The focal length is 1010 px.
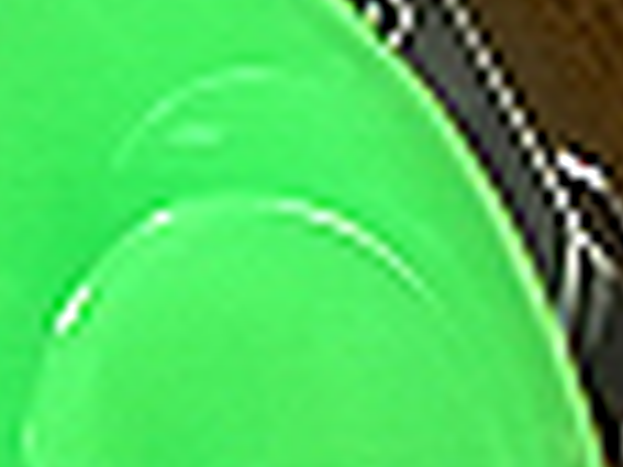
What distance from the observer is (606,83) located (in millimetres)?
854

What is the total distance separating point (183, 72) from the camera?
187 millimetres

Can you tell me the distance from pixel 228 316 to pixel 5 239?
0.048 metres

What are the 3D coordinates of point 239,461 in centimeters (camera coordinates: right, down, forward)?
(-1.3, 4.2, 19.0)

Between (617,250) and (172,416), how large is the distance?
0.482 meters

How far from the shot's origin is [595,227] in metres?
0.620

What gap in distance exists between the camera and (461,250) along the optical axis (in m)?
0.158

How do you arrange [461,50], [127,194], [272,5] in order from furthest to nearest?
1. [461,50]
2. [127,194]
3. [272,5]

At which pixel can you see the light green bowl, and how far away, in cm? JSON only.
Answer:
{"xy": [94, 350], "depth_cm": 20.9}

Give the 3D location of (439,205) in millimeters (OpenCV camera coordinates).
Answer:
(20, -4, 158)

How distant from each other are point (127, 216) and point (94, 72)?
0.031 metres

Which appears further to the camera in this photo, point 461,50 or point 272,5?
point 461,50

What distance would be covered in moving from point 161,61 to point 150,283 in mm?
45

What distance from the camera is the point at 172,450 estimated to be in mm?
197

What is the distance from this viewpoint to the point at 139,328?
0.204 meters

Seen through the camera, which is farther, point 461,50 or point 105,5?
point 461,50

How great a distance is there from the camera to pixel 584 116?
0.864m

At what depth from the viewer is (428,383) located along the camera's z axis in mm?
177
